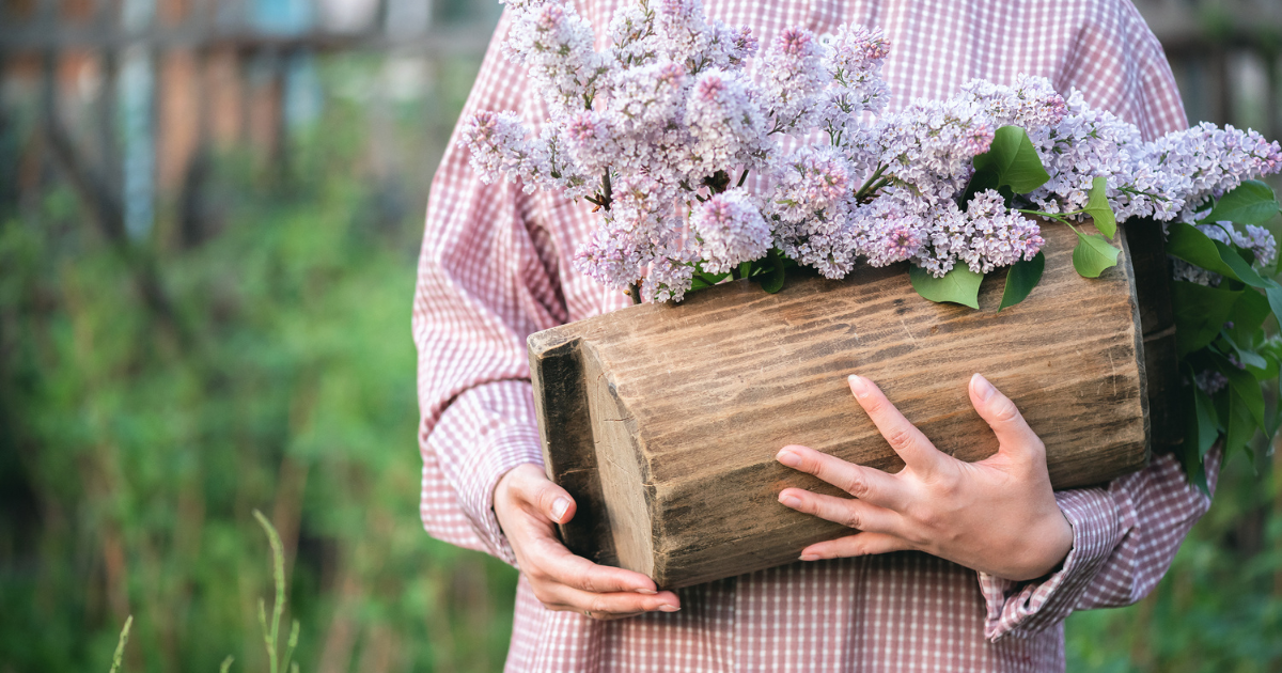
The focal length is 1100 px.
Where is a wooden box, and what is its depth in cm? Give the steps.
Position in the image: (786, 382)
Endpoints: (545, 454), (1171, 331)
Size in the image = sqrt((1171 - 545)^2 + (454 - 331)^2) = 638 px
True size: about 36.0 cm
Distance = focal length * true size / size in the image = 1100 * 36.0 / 638 = 62.1 cm
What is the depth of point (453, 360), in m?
0.855
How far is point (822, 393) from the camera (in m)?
0.612
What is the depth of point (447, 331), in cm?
86.9
